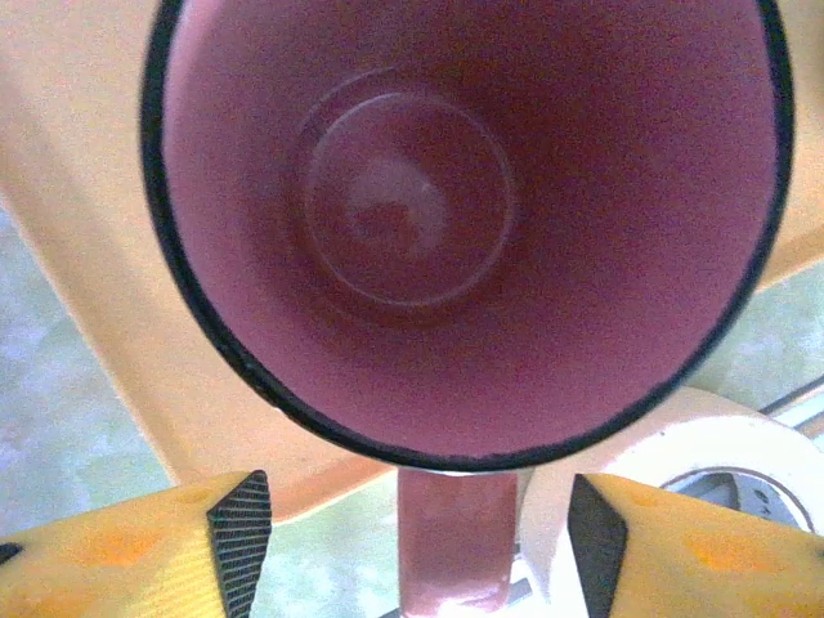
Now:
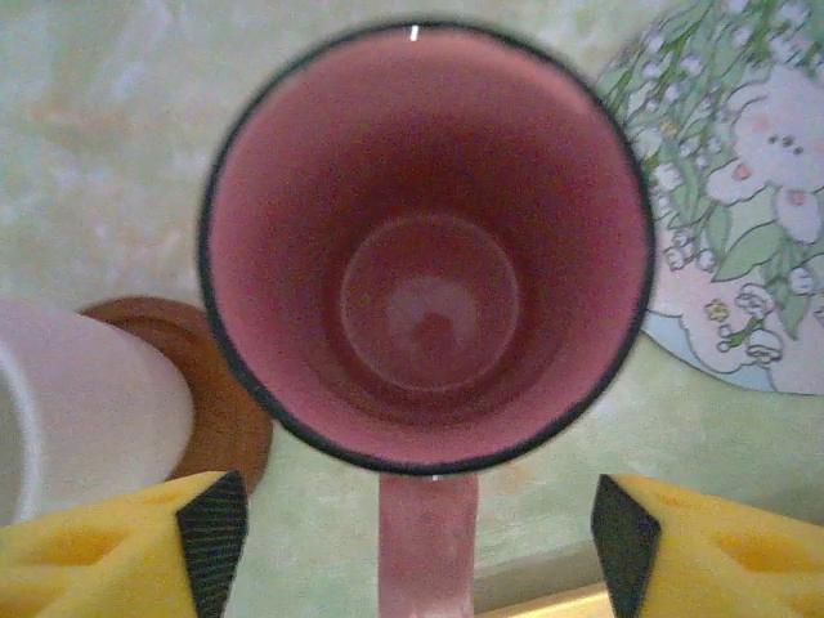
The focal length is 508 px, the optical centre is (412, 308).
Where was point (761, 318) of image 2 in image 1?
out of view
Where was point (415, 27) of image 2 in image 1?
out of view
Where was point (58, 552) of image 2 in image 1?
on the gripper
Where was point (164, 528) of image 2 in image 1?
on the gripper
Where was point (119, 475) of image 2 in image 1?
out of view
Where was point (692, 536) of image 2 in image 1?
on the gripper
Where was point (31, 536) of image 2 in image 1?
on the gripper
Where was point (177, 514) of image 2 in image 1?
on the gripper
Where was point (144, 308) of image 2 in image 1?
out of view
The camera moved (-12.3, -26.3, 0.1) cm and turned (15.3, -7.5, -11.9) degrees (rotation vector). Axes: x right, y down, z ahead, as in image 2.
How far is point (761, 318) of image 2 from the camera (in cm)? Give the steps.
In image 1: out of view, so can't triangulate
Depth by eye ~ 21.0 cm
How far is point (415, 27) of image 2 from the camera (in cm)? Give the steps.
In image 1: out of view, so can't triangulate
Depth by eye ~ 9.8 cm
